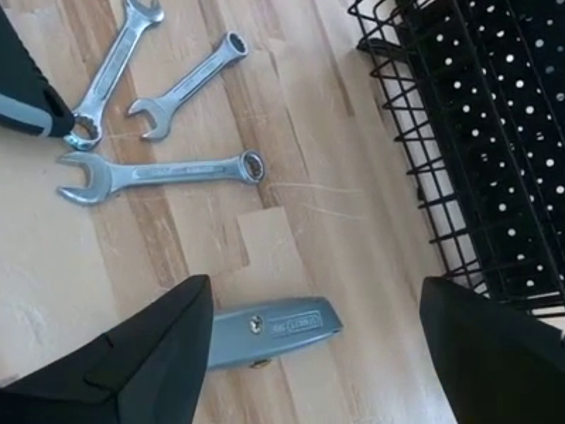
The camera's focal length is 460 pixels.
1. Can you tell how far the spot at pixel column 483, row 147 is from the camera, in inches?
17.4 inches
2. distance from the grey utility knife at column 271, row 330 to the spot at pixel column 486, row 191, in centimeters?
29.7 centimeters
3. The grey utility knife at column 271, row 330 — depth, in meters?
0.243 meters
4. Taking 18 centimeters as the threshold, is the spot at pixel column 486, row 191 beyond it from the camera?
yes
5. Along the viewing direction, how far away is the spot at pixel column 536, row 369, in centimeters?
6.6 centimeters
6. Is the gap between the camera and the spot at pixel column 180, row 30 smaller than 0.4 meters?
yes
